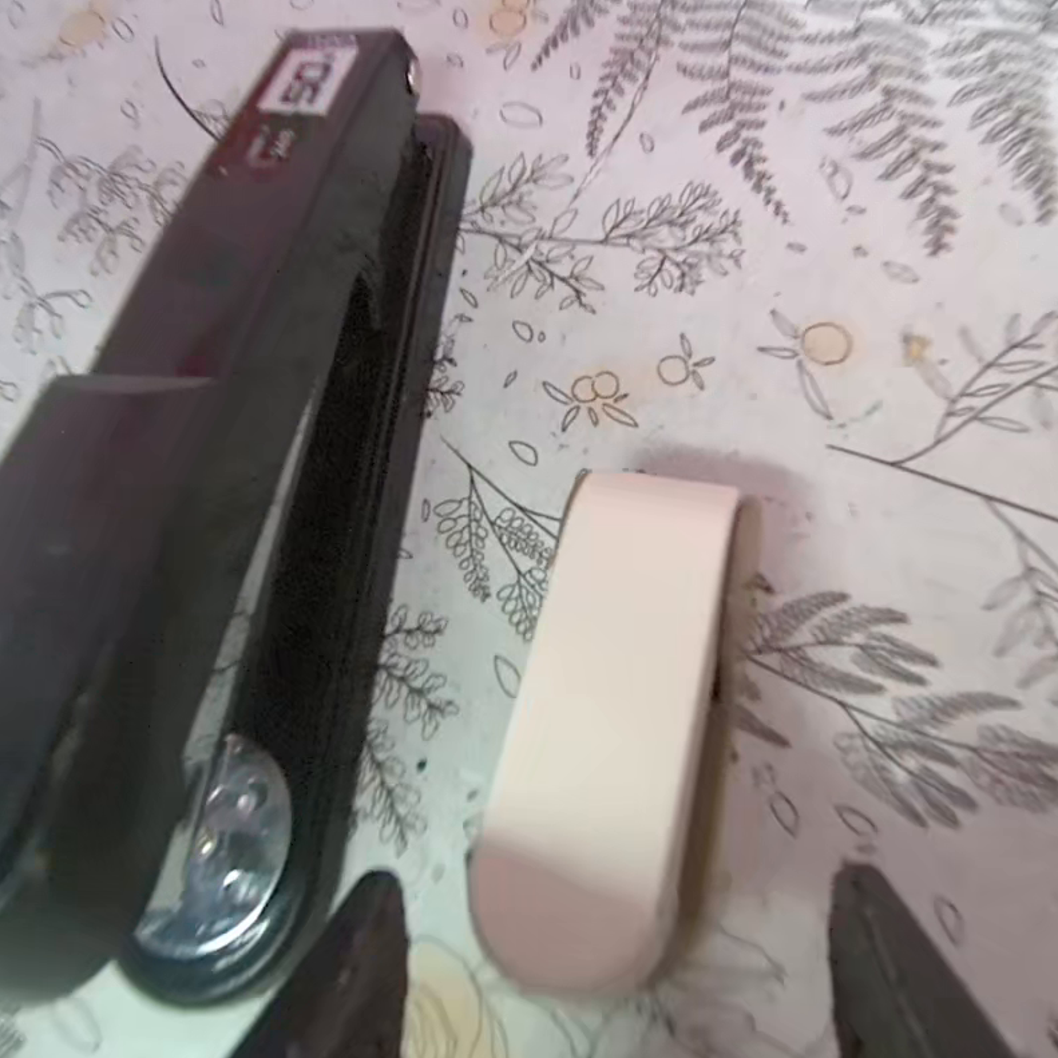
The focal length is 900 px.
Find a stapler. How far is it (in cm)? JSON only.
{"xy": [94, 784], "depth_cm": 9.5}
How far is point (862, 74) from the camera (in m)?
0.184
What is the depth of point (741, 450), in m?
0.156
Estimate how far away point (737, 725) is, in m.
0.139
